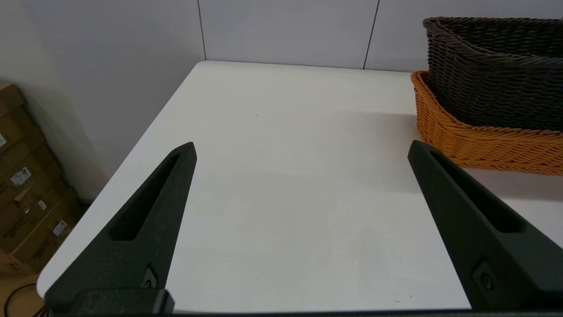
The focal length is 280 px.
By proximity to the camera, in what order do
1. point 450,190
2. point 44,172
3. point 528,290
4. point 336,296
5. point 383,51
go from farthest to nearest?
point 44,172, point 383,51, point 336,296, point 450,190, point 528,290

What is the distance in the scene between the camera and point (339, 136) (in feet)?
1.630

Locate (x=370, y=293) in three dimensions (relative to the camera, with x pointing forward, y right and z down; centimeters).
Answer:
(29.3, 8.7, 13.6)

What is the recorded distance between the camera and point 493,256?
0.248ft

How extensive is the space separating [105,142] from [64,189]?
36.5 centimetres

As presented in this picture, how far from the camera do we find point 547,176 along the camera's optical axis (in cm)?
45.3

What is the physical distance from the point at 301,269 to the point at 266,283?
4.1 cm

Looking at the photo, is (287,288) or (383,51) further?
(383,51)

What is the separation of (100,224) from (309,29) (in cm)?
56.7

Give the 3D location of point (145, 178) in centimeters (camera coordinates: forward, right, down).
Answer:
(38.7, -19.2, 2.1)

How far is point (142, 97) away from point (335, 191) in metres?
0.622

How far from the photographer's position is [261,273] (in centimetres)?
30.2

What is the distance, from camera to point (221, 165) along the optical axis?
419 millimetres

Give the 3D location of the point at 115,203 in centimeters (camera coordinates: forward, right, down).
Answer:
(35.4, -21.4, 5.1)

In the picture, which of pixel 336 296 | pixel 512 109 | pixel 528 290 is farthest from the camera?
pixel 512 109

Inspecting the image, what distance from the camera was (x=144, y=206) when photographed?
88 millimetres

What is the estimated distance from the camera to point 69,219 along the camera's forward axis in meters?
1.096

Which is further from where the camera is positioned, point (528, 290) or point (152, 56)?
point (152, 56)

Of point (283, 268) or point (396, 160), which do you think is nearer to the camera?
point (283, 268)

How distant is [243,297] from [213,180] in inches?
6.67

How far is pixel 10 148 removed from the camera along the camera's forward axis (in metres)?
0.831

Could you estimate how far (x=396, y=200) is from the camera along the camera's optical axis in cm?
39.3

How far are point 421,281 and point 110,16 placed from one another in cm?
77.4
